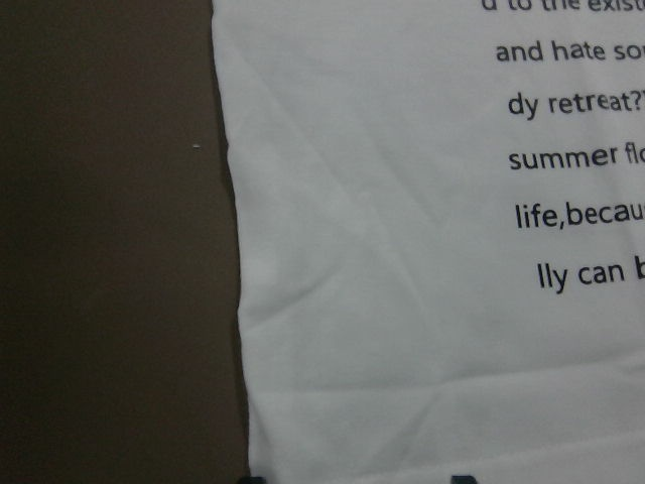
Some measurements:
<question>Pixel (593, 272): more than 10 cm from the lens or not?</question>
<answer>Yes.</answer>
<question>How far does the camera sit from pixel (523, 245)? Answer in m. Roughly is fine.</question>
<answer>About 0.17 m.</answer>
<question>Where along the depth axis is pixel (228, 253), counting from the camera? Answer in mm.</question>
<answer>About 161 mm.</answer>
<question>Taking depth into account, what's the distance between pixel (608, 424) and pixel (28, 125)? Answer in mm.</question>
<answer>About 228 mm.</answer>
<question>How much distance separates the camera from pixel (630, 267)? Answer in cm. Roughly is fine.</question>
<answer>About 18 cm.</answer>
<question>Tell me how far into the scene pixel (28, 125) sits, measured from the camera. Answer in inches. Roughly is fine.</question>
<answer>About 6 in.</answer>
